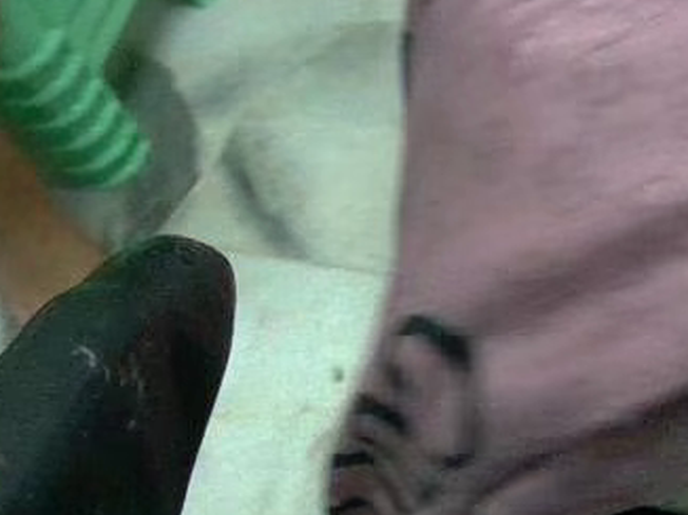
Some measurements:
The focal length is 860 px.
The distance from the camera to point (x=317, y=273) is 29.9 in.
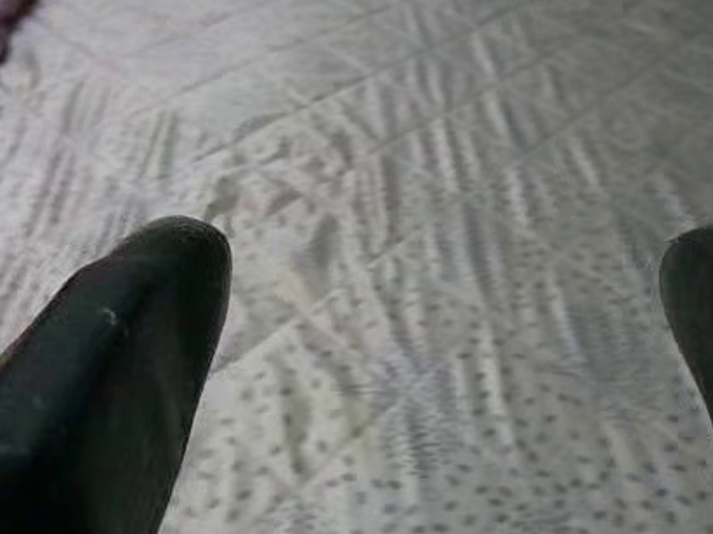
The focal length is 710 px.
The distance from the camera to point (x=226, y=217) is 23.3 in.
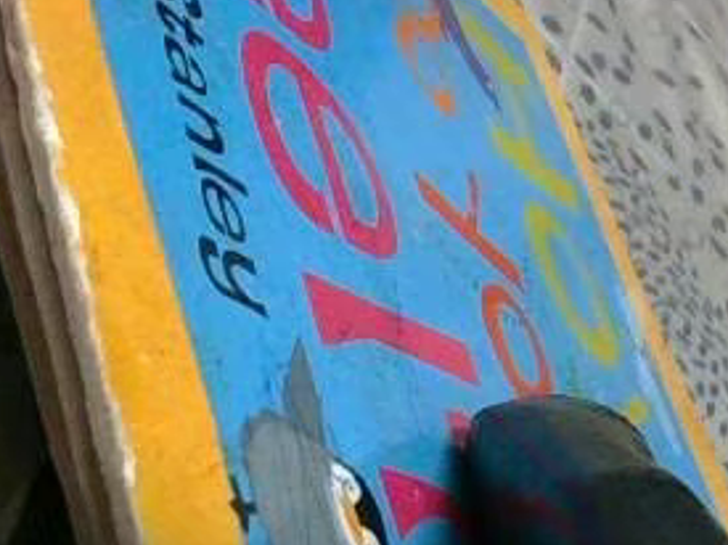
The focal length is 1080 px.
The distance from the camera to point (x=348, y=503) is 3.0 in.
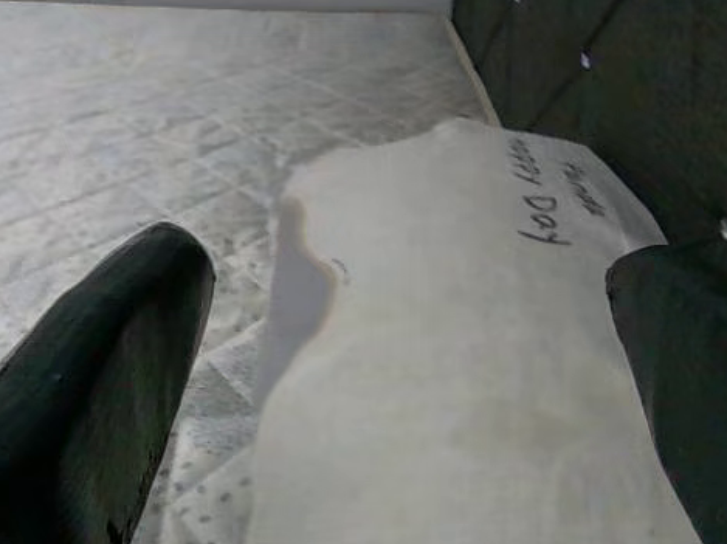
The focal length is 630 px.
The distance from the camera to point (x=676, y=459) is 3.4 in.
